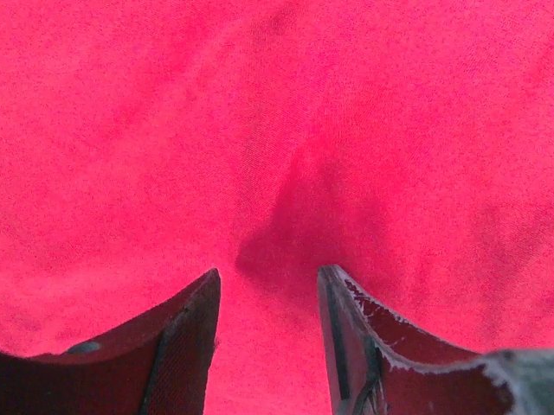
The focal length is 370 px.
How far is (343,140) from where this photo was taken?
13.1 centimetres

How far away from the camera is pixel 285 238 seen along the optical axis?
15.1 cm

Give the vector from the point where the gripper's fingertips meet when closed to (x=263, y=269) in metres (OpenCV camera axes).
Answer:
(-0.005, 0.000, 0.010)

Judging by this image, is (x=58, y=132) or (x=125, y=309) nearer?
(x=58, y=132)

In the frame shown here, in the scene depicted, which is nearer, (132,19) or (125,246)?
(132,19)

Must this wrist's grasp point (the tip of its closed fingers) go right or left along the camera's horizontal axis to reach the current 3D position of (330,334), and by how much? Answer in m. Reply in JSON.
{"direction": "right", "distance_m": 0.020}

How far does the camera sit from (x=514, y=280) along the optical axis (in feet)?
0.429

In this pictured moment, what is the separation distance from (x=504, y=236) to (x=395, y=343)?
0.251 ft

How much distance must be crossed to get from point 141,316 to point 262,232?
64 millimetres

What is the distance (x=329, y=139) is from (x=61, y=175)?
0.400 ft

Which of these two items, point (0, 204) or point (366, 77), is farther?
point (0, 204)

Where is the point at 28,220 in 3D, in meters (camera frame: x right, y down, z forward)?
(-0.121, 0.007, 0.186)

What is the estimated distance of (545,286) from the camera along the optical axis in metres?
0.128

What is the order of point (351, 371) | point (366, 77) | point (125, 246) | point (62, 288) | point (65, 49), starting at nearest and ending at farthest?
point (351, 371)
point (366, 77)
point (65, 49)
point (125, 246)
point (62, 288)

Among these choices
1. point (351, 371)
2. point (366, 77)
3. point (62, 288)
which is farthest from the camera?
point (62, 288)

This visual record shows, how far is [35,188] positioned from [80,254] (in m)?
0.037

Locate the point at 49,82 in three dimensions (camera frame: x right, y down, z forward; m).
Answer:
(-0.093, -0.051, 0.157)

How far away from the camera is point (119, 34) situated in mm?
141

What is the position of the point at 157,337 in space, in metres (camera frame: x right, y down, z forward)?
(-0.026, 0.029, 0.082)

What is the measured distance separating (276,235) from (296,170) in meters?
0.029

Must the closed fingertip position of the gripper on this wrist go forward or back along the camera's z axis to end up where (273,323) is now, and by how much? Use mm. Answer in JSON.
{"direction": "forward", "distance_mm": 19}

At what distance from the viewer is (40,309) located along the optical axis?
0.676ft

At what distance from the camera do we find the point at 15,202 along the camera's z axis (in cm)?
18.4

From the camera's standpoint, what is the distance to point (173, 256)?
169 mm

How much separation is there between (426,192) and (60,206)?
16.1cm

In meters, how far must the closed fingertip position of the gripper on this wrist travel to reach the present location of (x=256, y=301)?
0.024

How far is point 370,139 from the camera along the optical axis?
0.421 feet
